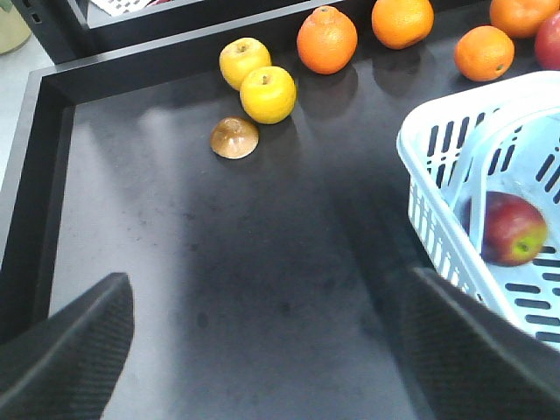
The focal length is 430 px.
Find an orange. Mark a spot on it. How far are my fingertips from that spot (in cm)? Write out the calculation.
Where the fingertips would meet: at (271, 300), depth ≈ 12.0 cm
Orange: at (327, 35), depth ≈ 63.9 cm
Ahead = object depth − fingertip depth = 63.9 − 12.0 = 51.9 cm
Right of the fingertips ≈ 8.4 cm
Down from the fingertips ≈ -26.0 cm
Straight-line distance = √(ahead² + right² + down²) = √(51.9² + 8.4² + (-26.0)²) = 58.7 cm
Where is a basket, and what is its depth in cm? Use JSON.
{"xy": [477, 140], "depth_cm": 29.9}
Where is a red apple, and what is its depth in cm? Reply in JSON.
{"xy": [547, 41], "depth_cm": 57.7}
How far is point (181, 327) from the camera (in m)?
0.48
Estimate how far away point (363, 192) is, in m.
0.55
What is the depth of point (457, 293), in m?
0.10
